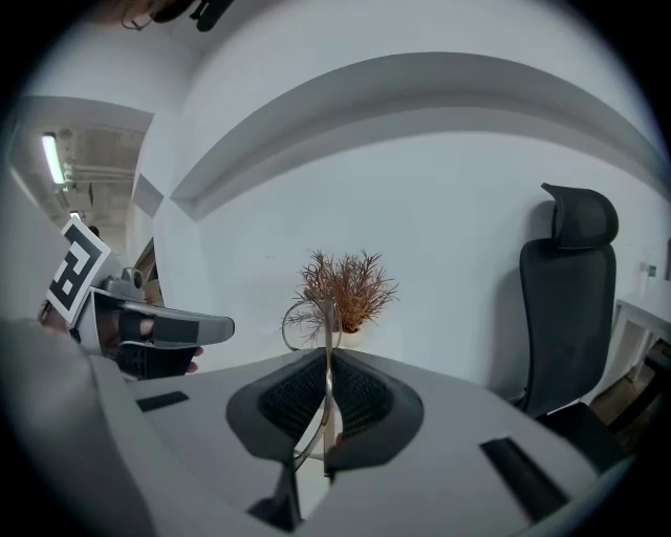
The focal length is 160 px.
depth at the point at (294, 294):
53.0cm
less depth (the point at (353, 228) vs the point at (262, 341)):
the point at (353, 228)
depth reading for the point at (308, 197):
46.1cm
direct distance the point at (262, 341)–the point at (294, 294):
20.2cm
